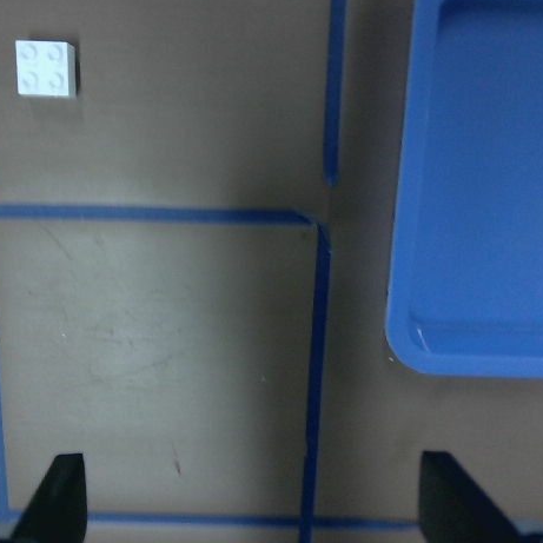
Please report the up or down distance, in the wrist camera image, between the gripper's pointing line and the tray seen at column 494, row 213. Answer in a sentence. Answer: That's 0.066 m up, gripper frame.
What left-right shift would put the TCP in line with the tray seen at column 494, row 213? Tell me briefly. Answer: Approximately 0.180 m to the right.
Along the approach direction, how far is the tray seen at column 494, row 213 past the fingertips? Tell me briefly. Answer: 0.228 m in the pointing direction.
